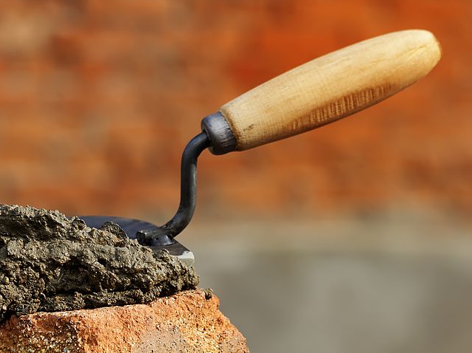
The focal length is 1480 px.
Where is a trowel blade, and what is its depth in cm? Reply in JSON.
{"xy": [133, 232], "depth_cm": 74.9}
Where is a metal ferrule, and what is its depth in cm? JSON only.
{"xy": [219, 134], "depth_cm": 74.2}
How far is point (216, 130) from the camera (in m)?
0.742
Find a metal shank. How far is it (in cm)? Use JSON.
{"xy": [185, 196], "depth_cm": 76.8}
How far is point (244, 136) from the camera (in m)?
0.739
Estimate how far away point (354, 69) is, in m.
0.740
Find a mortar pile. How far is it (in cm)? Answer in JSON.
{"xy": [9, 264], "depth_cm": 65.6}
